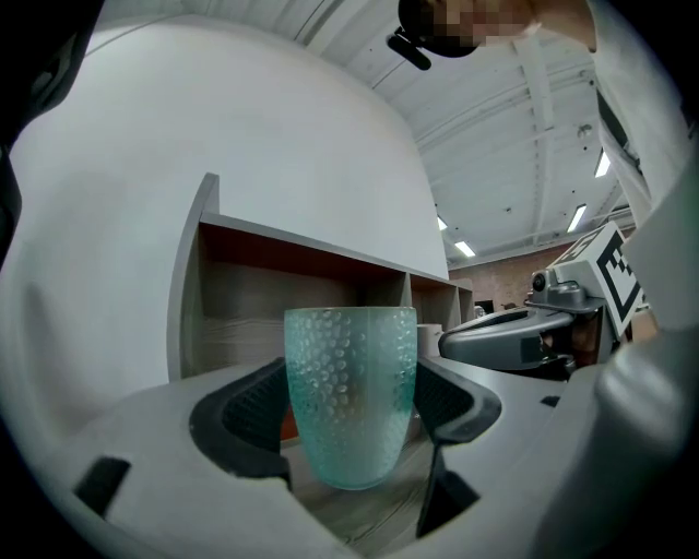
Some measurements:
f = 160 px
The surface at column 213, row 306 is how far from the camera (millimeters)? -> 199
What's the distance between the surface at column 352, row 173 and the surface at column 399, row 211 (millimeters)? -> 237
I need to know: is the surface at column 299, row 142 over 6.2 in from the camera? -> yes
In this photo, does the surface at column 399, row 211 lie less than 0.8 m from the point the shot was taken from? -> yes
